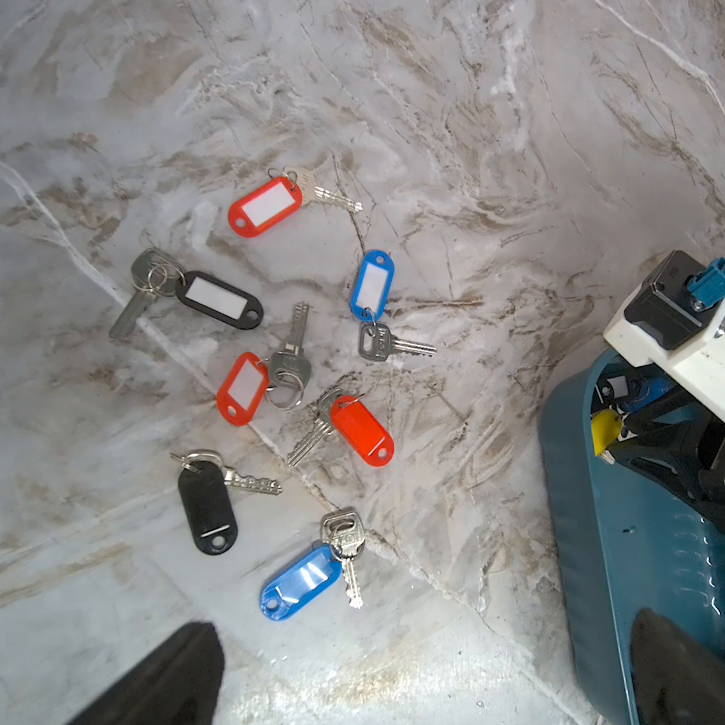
Which is the closer one to the gripper tips, the blue-tagged key located at [313, 574] or the silver key located at [376, 341]? Answer in a sentence.
Answer:
The blue-tagged key is the closer one.
Left or right of the claw is the black-tagged key located at [202, 479]? Tell me briefly.
Answer:
Should be left.
Given the gripper's current pointing direction, how far ahead of the fingertips is the black-tagged key located at [202, 479]? Answer in a sentence.
Answer:
The black-tagged key located at [202, 479] is 5.0 inches ahead.
